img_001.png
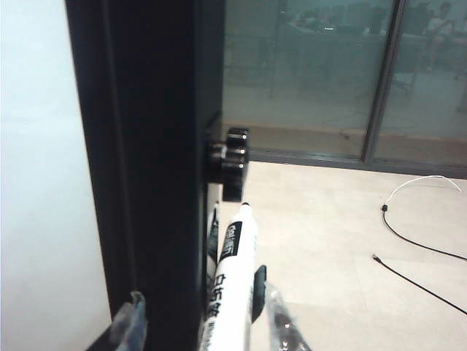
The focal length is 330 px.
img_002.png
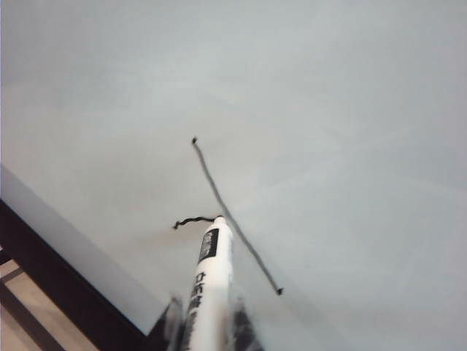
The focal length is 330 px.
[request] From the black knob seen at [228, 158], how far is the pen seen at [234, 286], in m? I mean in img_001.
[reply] 0.05
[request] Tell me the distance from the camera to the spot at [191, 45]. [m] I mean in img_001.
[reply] 0.07
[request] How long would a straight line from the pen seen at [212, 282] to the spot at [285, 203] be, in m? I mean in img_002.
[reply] 0.06
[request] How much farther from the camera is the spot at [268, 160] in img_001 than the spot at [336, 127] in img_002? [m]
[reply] 2.03
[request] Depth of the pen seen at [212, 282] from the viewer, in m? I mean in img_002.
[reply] 0.11
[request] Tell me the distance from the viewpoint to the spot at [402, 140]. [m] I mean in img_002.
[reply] 0.12
